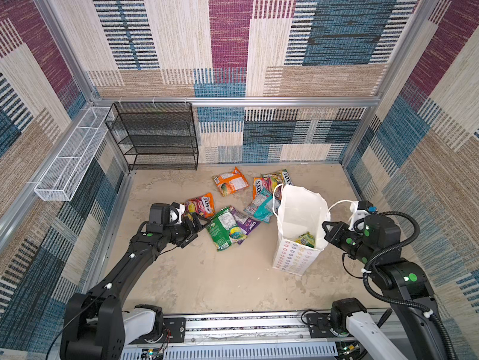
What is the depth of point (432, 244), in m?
0.747
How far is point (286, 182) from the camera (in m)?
1.121
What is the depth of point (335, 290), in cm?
83.0
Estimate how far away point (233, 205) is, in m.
1.059
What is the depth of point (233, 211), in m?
1.012
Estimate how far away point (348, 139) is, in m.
1.182
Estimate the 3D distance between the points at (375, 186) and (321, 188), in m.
0.230
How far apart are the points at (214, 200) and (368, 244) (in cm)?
69.3
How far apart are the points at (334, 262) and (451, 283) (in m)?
0.330
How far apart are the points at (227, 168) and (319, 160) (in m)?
0.525
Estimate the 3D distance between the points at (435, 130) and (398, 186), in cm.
25.0
